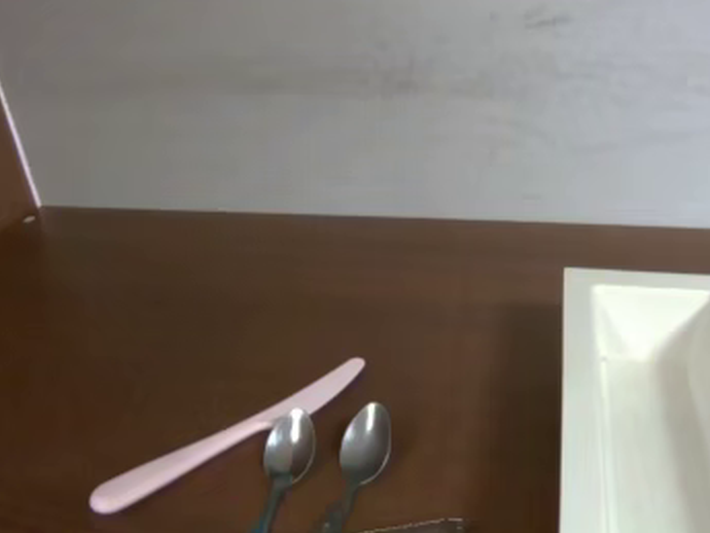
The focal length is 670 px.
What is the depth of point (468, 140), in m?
0.580
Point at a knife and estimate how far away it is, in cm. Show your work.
Location: (128, 486)
Edges: (91, 507), (358, 373)
Apparent span = √((358 − 91)² + (507 − 373)²) = 299 px
Real span ≈ 16.5 cm
Distance from the camera = focal length × real span ÷ apparent span = 670 × 16.5 ÷ 299 = 37.0 cm
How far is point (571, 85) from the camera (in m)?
0.542
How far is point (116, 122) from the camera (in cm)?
63.5
